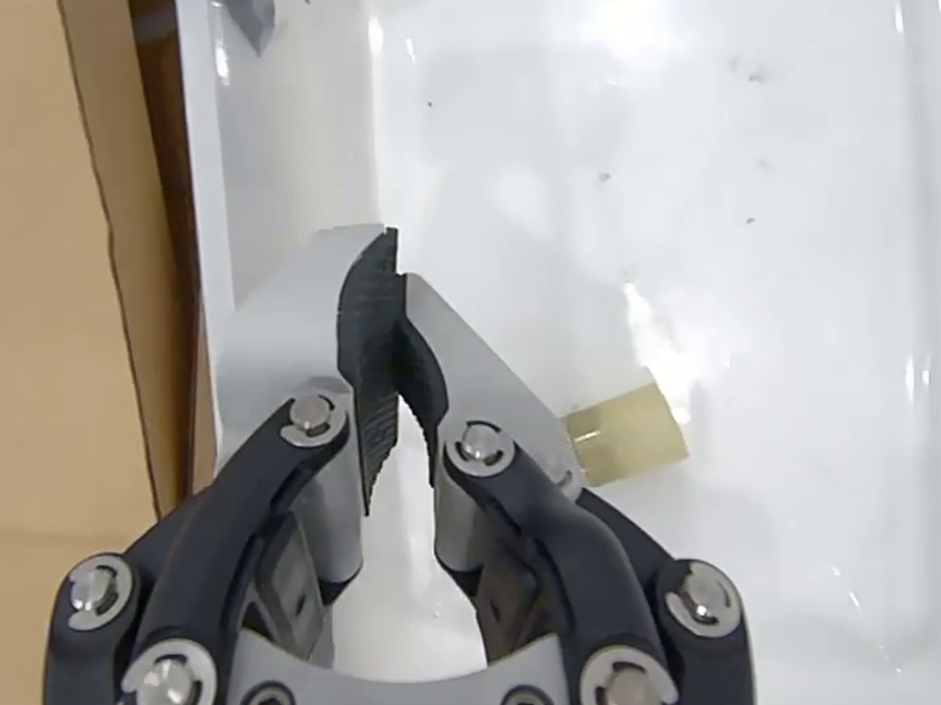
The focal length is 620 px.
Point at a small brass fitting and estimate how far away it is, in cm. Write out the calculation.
Pixel: (628, 433)
Endpoints: (611, 398), (641, 473)
Size in the image = √((641 - 611)² + (473 - 398)²) = 81 px
Real size ≈ 2.6 cm
Distance from the camera = focal length · real size / size in the image = 620 · 2.6 / 81 = 19.9 cm
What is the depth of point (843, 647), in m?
0.190
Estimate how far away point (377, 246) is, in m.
0.120
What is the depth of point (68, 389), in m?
0.226
